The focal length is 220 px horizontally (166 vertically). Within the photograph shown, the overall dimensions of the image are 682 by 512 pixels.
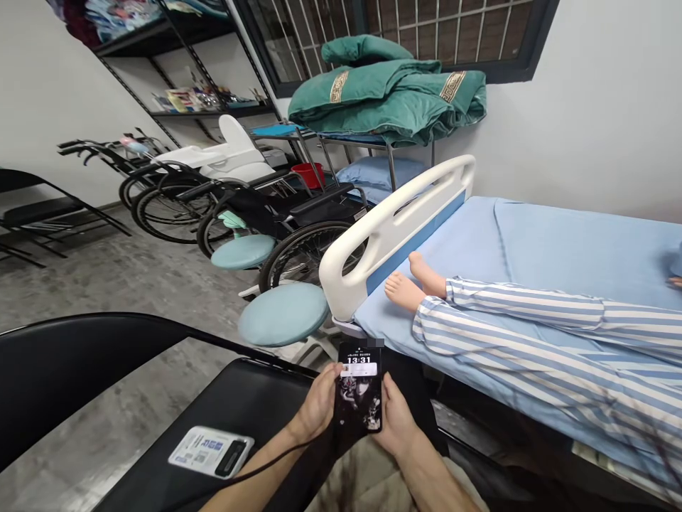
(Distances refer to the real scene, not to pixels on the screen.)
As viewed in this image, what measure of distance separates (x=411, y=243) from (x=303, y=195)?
1.047m

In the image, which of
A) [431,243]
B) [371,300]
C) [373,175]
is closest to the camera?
[371,300]

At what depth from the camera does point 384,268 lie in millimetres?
594

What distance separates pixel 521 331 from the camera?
16.78 inches

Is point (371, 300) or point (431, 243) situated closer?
point (371, 300)

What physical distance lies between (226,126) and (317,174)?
0.565m

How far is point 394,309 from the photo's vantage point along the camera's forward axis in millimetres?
552

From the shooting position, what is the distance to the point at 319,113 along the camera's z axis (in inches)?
46.05

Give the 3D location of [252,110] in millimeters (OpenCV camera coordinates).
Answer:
(-655, -1500, 1959)

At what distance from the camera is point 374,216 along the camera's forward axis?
480mm

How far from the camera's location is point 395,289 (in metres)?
0.453

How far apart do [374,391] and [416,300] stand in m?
0.221

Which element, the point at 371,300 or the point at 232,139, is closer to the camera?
the point at 371,300

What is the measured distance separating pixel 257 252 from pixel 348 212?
558mm

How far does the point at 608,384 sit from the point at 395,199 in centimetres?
58.5

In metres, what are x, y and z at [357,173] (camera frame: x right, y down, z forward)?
(0.116, -0.707, 1.469)

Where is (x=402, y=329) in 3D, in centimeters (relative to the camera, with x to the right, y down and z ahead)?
(14.9, 23.4, 51.5)

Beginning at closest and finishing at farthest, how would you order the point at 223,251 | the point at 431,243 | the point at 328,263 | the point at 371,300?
the point at 328,263
the point at 371,300
the point at 431,243
the point at 223,251

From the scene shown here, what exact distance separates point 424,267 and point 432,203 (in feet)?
0.996

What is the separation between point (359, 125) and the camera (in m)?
1.018

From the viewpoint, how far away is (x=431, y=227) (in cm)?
72.7

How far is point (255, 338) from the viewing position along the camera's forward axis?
2.364 feet

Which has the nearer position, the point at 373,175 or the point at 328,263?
the point at 328,263
